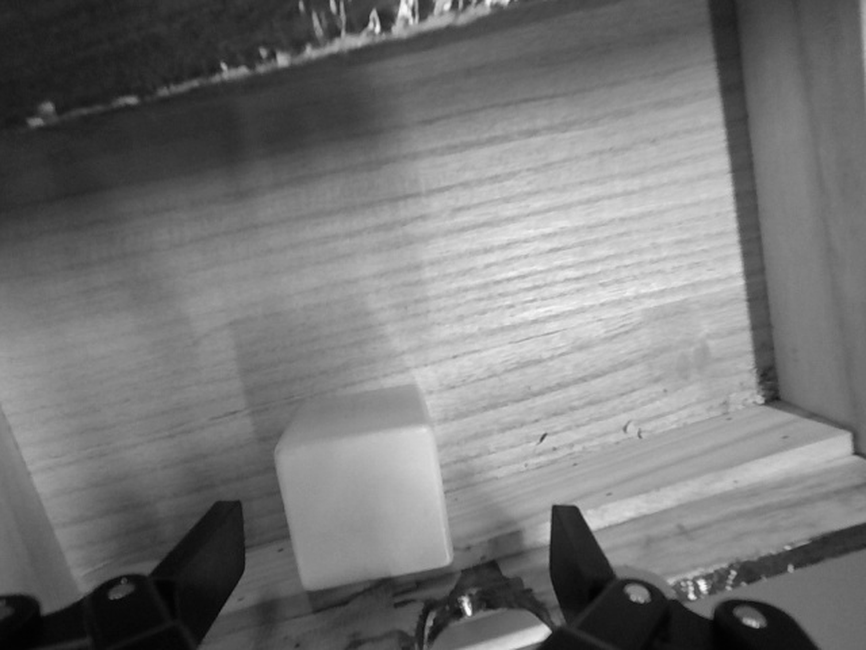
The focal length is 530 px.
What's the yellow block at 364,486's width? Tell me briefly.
The real width of the yellow block at 364,486 is roughly 4.7 cm.
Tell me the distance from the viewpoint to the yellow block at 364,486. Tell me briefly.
In this image, the depth of the yellow block at 364,486 is roughly 15.4 cm.
